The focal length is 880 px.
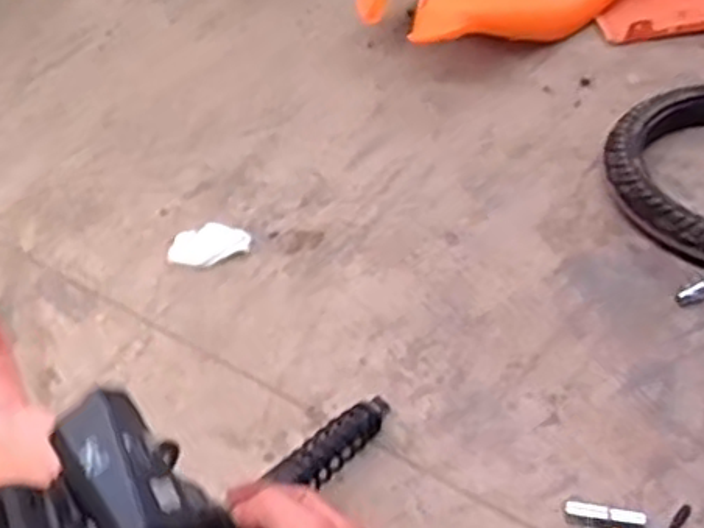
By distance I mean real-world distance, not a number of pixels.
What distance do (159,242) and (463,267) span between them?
43.7cm

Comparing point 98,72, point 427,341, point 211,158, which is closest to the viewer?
point 427,341

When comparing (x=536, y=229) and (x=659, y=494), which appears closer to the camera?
(x=659, y=494)

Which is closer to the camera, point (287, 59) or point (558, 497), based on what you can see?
point (558, 497)

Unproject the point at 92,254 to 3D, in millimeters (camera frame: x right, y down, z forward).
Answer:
(-383, -15, 1268)

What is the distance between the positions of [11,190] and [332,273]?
1.782 feet

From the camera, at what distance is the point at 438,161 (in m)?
1.358

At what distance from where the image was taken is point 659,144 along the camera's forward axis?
1.330 m

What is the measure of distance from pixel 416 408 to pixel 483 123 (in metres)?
0.552

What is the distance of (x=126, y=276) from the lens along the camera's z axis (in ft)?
4.065

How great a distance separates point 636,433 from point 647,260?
10.39 inches

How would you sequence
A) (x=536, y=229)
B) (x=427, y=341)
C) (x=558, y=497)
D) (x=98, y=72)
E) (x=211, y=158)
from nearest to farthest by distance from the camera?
(x=558, y=497) < (x=427, y=341) < (x=536, y=229) < (x=211, y=158) < (x=98, y=72)

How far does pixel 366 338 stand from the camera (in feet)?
3.716

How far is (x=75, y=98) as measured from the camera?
4.955ft

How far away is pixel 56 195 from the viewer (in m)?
1.345

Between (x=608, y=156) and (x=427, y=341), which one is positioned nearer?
(x=427, y=341)

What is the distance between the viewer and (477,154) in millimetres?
1384

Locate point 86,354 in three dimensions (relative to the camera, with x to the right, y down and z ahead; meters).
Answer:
(-0.346, 0.116, 1.127)

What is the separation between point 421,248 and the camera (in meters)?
1.240

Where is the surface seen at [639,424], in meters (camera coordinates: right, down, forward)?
(0.318, 0.177, 1.062)

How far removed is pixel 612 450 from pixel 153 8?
3.892 ft

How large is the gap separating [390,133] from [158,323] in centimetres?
49.3

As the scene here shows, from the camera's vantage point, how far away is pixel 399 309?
3.828 ft
